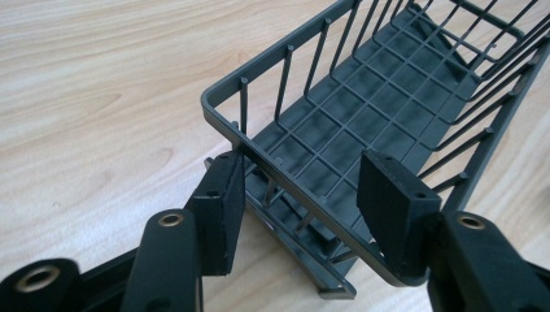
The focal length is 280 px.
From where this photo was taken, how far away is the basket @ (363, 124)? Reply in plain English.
The depth of the basket @ (363, 124) is 7.9in.

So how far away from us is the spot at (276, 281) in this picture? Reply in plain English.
In this image, the depth of the spot at (276, 281) is roughly 6.7in.

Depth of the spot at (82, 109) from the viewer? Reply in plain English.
From the lens, the spot at (82, 109) is about 8.2in away.

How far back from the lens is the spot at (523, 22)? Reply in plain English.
The depth of the spot at (523, 22) is 12.7in.

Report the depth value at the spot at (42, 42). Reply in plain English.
The spot at (42, 42) has a depth from the camera of 9.2in.

